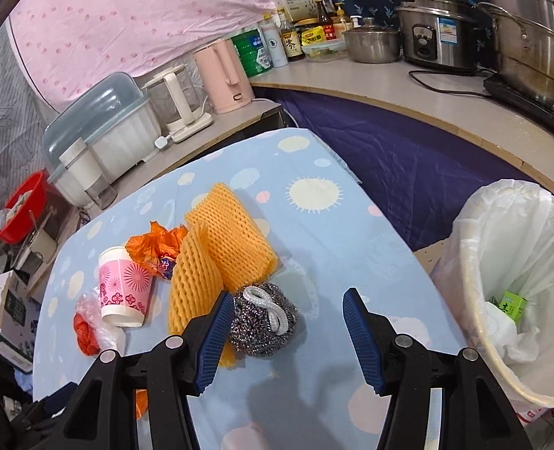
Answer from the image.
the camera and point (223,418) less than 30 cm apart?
Yes.
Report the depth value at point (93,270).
Maybe 32.2 cm.
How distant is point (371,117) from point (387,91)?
That's roughly 11.0 cm.
